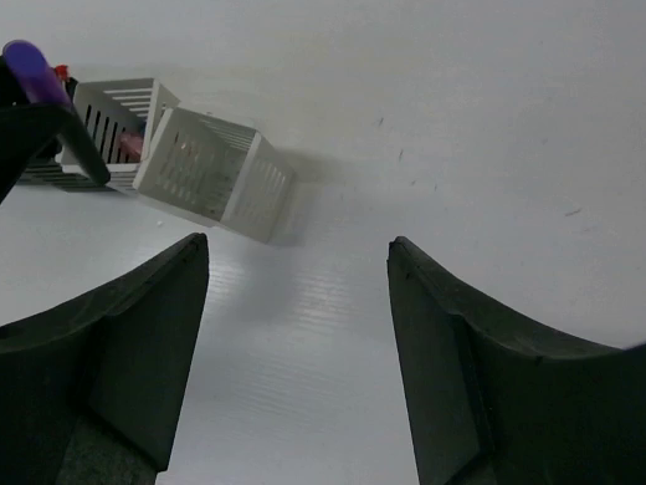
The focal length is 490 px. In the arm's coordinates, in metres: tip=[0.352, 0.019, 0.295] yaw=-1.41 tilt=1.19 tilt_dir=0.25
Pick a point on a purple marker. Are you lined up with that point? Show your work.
Purple marker: pixel (24, 59)
Going straight down, the gripper lands at: (386, 306)
Gap right in the image: about -0.135 m
Gap up in the image: about 0.094 m
Image right, in the arm's axes = (cos(yaw), sin(yaw)) = (cos(-1.41), sin(-1.41)) = (0.160, -0.987)
Image up, in the arm's axes = (-sin(yaw), cos(yaw)) = (0.987, 0.160)
Move = gap right * image right + gap up * image up = -0.135 * (0.160, -0.987) + 0.094 * (0.987, 0.160) = (0.071, 0.148) m
New position = tip + move = (0.352, 0.019) + (0.071, 0.148) = (0.423, 0.167) m
Distance to move = sqrt(0.071^2 + 0.148^2) = 0.164 m
Lined up (within 0.02 m)? 0.164 >= 0.02, so no
